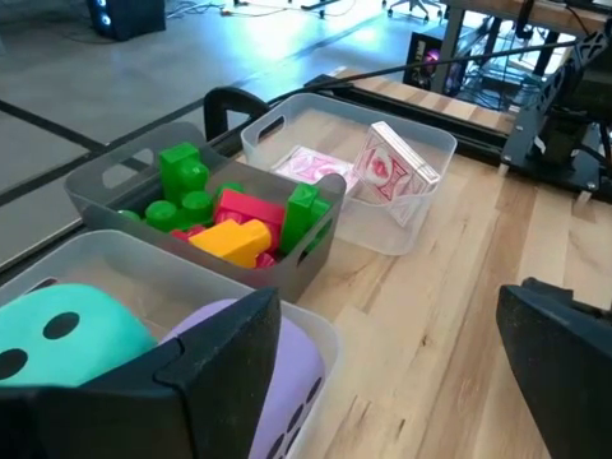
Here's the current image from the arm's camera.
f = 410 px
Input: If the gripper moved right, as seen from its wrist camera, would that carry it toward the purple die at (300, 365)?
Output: no
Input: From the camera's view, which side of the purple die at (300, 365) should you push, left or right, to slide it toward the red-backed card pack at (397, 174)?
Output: left
